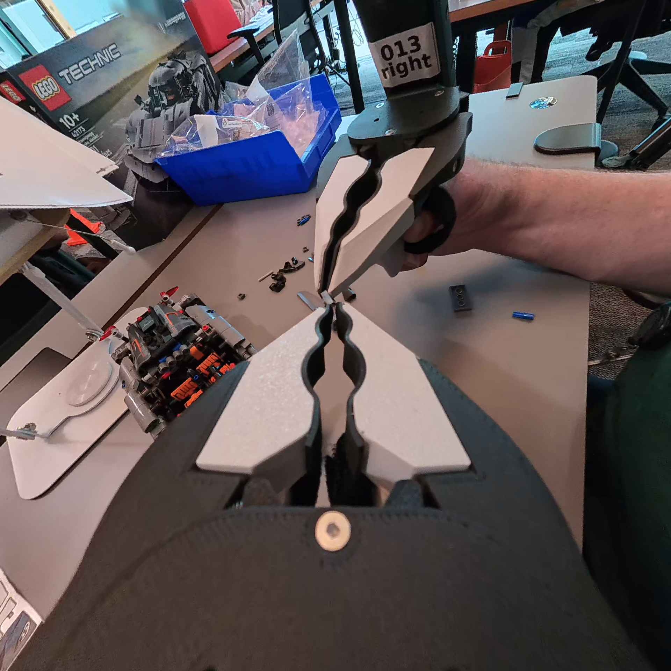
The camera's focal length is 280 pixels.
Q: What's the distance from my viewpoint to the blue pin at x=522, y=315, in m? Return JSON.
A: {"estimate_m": 0.249}
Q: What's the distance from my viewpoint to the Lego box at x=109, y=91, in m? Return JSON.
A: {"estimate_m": 0.447}
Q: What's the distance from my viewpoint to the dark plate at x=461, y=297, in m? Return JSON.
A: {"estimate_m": 0.281}
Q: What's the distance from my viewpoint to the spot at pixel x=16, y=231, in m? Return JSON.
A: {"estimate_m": 0.263}
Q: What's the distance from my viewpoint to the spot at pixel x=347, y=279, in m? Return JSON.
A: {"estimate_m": 0.145}
